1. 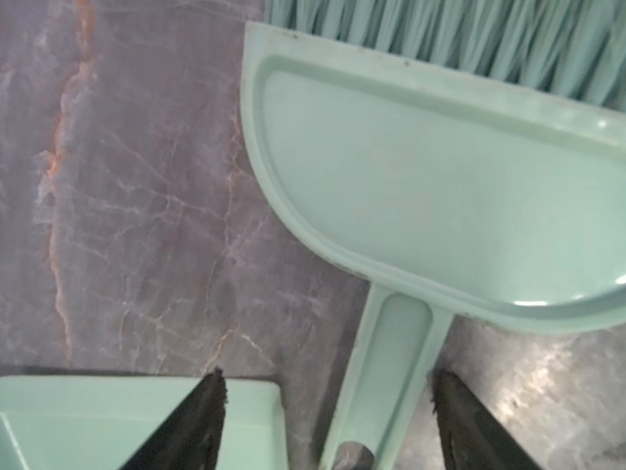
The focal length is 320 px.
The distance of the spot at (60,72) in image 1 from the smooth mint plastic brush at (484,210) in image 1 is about 14.2 cm.
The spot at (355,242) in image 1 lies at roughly 9.4 cm from the camera.
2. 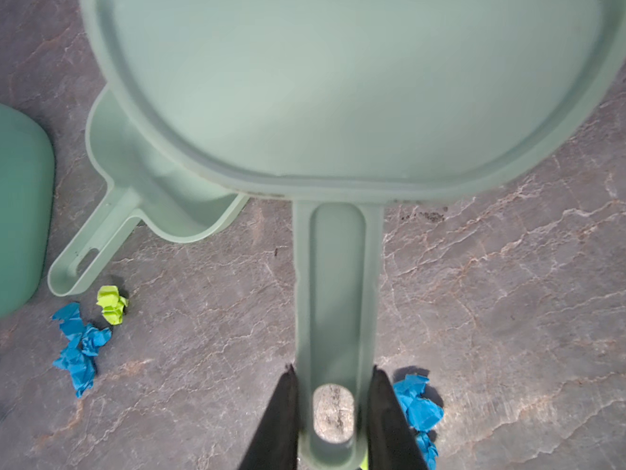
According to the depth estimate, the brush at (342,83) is 6.4 cm from the camera.
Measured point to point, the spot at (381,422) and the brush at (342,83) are 7.2 cm apart.
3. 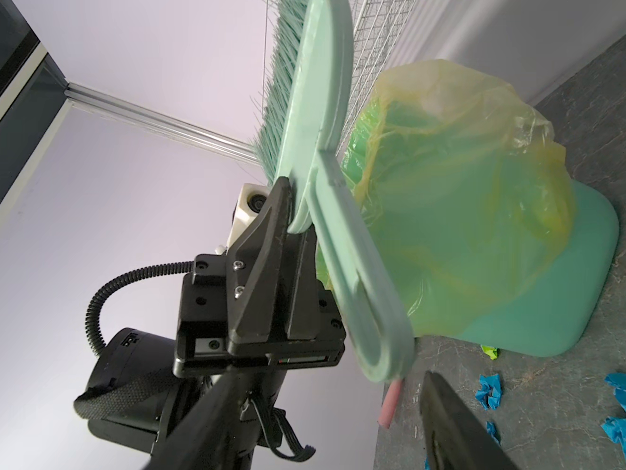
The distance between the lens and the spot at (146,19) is 60.2 cm.
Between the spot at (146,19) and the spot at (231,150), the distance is 33.3 cm.
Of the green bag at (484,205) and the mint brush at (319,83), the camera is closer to the mint brush.
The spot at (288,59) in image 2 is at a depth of 6.4 cm.
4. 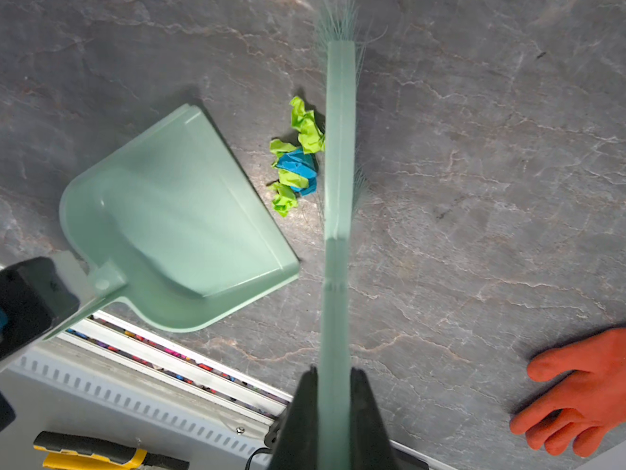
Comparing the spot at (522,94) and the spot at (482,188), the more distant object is the spot at (482,188).
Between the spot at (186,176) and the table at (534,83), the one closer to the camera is the table at (534,83).
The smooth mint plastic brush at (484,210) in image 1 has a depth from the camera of 8.0 cm.
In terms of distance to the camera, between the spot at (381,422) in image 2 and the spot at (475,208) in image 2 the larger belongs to the spot at (475,208) in image 2.
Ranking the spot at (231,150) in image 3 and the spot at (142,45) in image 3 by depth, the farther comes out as the spot at (231,150) in image 3.
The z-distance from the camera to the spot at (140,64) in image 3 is 71.3 cm.
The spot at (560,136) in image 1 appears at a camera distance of 6.8 cm.
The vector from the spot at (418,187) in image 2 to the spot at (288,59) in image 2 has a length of 3.8 cm.
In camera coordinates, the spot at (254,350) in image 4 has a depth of 32.8 cm.
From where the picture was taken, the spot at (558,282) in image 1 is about 7.9 cm away.
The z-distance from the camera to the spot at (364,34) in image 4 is 18.4 cm.
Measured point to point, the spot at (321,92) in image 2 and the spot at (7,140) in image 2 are 31.8 cm apart.
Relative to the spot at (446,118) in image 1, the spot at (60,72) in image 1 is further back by 3.3 cm.
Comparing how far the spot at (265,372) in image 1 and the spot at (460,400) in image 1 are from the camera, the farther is the spot at (265,372) in image 1.
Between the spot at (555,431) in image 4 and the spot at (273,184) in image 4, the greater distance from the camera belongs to the spot at (555,431) in image 4.
